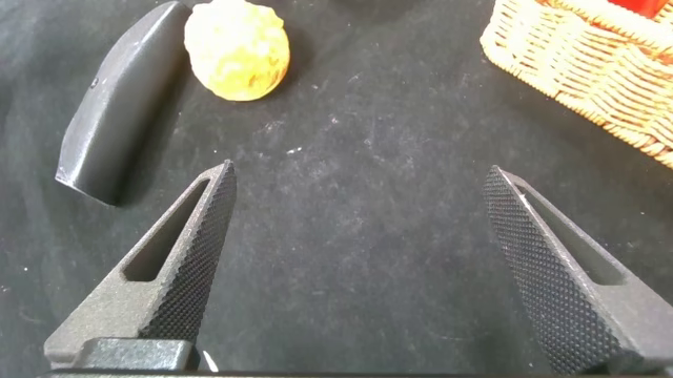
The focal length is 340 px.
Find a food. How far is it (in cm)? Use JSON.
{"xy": [237, 45], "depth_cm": 23.7}
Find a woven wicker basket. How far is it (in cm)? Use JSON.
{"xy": [590, 51], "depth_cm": 17.8}
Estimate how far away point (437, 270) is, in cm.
19.6
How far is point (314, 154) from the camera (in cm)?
24.1
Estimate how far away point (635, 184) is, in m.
0.19
